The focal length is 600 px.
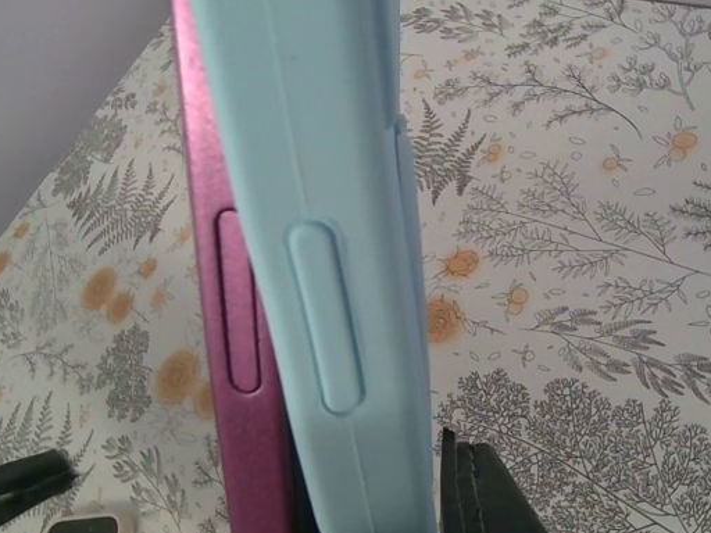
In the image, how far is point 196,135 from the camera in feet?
0.17

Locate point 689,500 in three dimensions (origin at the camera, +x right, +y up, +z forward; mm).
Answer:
(151, -106, 253)

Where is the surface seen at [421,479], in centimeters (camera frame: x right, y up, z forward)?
(0.6, -2.0, 5.6)

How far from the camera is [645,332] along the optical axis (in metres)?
0.29

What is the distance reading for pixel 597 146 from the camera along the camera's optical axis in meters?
0.35

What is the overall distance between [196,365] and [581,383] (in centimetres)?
27.4

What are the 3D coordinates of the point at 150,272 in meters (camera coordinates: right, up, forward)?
(-0.170, -0.005, 0.518)

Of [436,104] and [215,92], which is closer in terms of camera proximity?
[215,92]

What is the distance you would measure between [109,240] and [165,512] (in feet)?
0.88

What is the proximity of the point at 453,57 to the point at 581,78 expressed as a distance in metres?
0.11

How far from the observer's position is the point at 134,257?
1.771 ft

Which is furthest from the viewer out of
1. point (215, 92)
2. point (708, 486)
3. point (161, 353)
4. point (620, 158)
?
point (161, 353)

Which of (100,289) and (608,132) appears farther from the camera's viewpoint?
(100,289)

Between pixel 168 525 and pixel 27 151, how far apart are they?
0.49 metres

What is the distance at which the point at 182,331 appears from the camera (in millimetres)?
469

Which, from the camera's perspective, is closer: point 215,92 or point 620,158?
point 215,92

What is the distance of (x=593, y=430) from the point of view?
0.940 feet

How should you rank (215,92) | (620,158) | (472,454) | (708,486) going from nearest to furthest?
(215,92) < (472,454) < (708,486) < (620,158)

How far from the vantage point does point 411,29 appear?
0.48 meters

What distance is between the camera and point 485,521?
2.60 inches

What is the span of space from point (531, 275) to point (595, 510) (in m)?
0.13

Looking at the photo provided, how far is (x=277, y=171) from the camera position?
0.147 ft

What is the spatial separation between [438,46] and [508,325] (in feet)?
0.80
